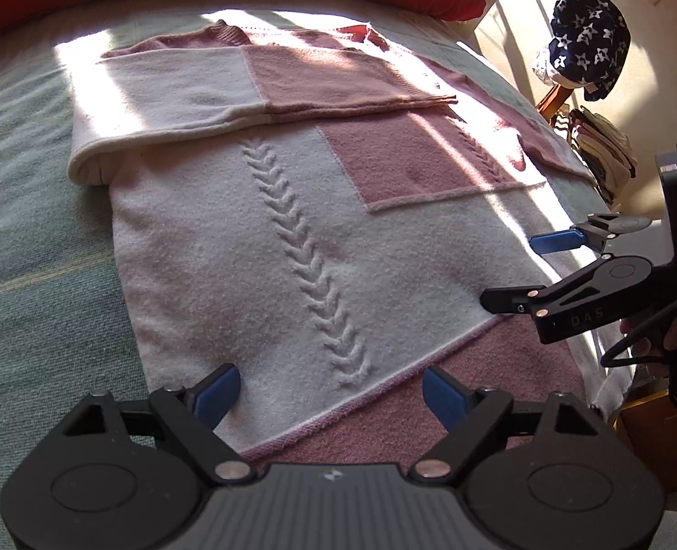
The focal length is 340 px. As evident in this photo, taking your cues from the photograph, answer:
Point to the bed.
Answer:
(31,255)

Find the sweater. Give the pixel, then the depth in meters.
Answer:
(263, 265), 0.174 meters

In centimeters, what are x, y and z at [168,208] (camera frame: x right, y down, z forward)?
(-9.1, -3.7, 16.5)

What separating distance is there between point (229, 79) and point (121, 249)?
179 millimetres

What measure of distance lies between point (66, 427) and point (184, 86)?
0.831 feet

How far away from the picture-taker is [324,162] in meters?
0.223

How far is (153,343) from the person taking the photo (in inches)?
5.28

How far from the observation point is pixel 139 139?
16.5 centimetres

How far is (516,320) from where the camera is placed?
22.8 cm

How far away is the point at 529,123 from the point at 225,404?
0.605m

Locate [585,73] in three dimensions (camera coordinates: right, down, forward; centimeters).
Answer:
(76.5, -63.4, 70.0)

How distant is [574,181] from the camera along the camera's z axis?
18.18 inches

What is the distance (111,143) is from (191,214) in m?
0.068

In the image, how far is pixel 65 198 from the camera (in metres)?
0.152

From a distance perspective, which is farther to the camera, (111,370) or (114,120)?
(114,120)

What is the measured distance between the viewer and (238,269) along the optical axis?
0.167 metres

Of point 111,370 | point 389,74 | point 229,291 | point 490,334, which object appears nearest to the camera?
point 111,370

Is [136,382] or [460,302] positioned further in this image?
[460,302]

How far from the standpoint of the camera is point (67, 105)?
0.183 m
